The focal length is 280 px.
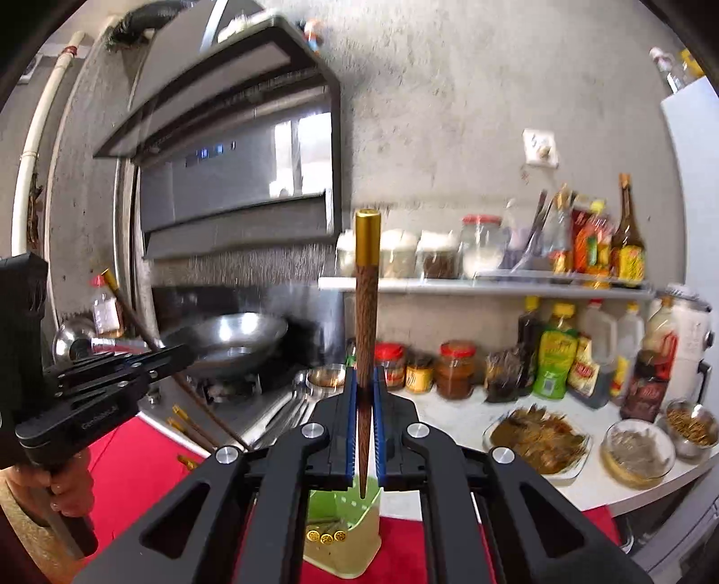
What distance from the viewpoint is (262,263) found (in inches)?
30.71

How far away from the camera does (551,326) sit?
1.803 ft

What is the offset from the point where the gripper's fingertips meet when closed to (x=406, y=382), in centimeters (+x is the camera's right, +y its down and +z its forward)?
(10.9, 15.4, 54.7)

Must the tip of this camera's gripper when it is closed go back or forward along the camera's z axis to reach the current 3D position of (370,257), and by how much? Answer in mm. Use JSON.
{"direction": "back", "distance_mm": 52}

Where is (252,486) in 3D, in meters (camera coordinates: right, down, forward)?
(-0.031, 0.050, 0.061)

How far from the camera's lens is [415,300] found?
0.68m

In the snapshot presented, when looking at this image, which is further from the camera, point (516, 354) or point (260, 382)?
point (260, 382)

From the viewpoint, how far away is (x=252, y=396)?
62.8cm

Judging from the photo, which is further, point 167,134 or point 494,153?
point 167,134

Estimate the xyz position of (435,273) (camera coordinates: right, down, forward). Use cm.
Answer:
(14.9, -6.9, 55.2)

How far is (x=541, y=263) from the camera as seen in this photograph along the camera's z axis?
490 millimetres

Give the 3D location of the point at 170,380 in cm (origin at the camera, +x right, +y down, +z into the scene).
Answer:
(-58.3, 22.1, 67.2)

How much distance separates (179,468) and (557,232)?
0.89 meters

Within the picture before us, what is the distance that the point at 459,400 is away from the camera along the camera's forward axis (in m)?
0.61

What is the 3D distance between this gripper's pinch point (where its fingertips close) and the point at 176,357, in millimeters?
139

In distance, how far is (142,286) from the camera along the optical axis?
101.7 centimetres

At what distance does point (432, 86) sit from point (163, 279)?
119.4 cm

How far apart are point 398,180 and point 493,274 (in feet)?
1.06

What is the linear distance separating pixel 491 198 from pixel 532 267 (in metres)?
0.20

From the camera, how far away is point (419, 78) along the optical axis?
532mm

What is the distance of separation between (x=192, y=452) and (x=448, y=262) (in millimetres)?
646

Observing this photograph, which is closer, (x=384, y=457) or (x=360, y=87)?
(x=384, y=457)

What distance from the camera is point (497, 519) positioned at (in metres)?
0.05

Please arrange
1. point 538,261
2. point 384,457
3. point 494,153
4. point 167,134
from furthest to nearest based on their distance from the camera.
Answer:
point 167,134 > point 494,153 > point 538,261 > point 384,457

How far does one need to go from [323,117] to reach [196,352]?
73.1 centimetres

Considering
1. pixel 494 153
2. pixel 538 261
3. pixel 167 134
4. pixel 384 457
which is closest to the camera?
pixel 384 457

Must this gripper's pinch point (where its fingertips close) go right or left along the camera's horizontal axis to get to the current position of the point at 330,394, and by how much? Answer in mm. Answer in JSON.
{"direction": "left", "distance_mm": 76}
